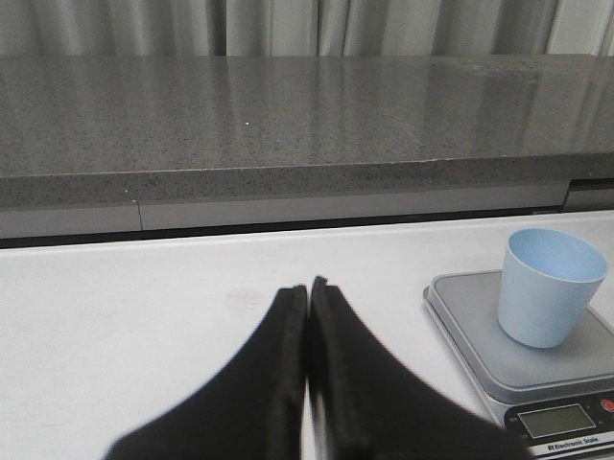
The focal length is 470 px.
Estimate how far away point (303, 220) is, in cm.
62.7
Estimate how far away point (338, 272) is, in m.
0.55
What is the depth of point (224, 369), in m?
0.08
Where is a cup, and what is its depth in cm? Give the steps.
Location: (540, 310)
Edges: (531, 346), (564, 233)
Apparent size = √((564 − 531)² + (346 − 233)²) = 118 px
Actual size ≈ 10.0 cm
Distance from the camera = focal length × actual size / apparent size = 470 × 10.0 / 118 = 39.8 cm
